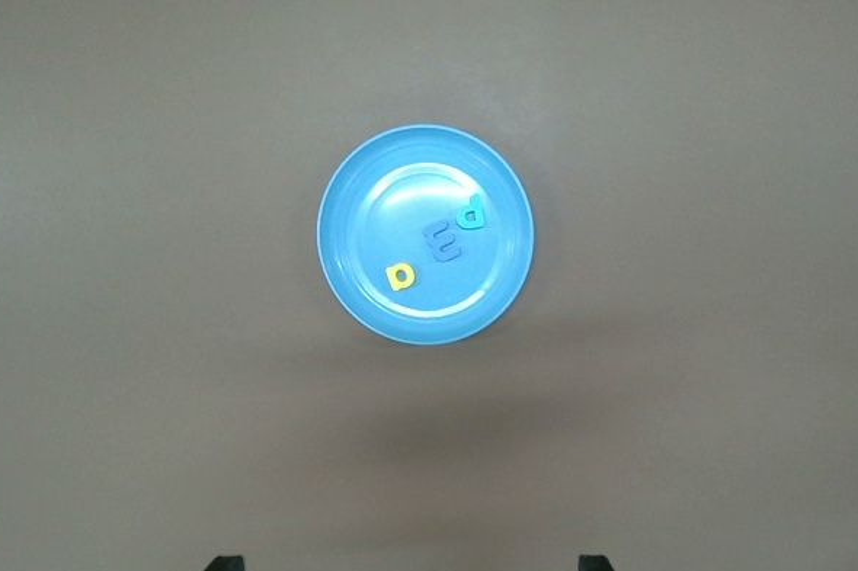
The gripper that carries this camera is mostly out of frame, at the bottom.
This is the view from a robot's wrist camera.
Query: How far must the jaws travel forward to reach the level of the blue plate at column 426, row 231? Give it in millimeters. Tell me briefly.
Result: 376mm more.
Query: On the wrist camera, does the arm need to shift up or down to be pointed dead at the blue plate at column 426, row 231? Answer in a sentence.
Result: Shift up.
